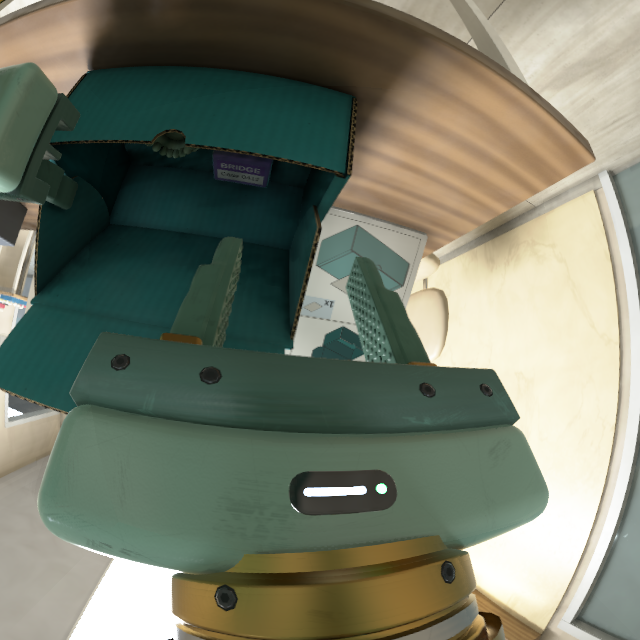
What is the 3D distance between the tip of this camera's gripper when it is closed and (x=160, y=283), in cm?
11.4

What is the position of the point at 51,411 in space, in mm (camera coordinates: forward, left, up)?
(2626, 3477, -1185)

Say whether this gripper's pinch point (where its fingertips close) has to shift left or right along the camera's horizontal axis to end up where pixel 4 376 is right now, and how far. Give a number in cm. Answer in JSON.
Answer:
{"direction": "left", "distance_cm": 16.3}

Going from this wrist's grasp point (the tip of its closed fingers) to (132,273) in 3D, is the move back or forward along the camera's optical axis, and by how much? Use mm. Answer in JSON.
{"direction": "forward", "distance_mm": 45}

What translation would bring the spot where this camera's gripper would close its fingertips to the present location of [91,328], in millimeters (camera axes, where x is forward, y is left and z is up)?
(-5, 127, -34)

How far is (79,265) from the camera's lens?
183 mm

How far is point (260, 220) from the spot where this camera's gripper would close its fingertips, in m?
0.160

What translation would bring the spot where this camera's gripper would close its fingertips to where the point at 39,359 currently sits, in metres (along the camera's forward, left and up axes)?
(-0.035, 0.147, -0.051)

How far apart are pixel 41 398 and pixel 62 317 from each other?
0.208ft

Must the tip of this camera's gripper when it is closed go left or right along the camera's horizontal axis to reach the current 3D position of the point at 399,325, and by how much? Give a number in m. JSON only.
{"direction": "right", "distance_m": 0.041}

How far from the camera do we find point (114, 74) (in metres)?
0.128

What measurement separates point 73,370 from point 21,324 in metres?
0.065

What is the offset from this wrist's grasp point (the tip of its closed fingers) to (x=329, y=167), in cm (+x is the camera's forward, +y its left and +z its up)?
(0.8, -1.7, 5.9)

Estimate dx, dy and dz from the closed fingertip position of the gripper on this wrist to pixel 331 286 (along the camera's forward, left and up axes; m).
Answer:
(0.221, -0.026, 0.013)

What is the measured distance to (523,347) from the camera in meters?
1.327

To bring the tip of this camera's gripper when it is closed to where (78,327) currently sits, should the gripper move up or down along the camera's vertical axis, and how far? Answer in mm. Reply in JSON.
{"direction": "down", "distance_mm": 33}

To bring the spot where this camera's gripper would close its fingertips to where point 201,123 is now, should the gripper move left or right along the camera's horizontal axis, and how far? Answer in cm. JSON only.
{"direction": "left", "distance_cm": 5.8}

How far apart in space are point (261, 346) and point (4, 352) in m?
0.169

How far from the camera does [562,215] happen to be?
1.109 meters

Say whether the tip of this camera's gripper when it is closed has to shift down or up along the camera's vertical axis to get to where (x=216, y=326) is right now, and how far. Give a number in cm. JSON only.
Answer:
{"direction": "down", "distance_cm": 3.1}
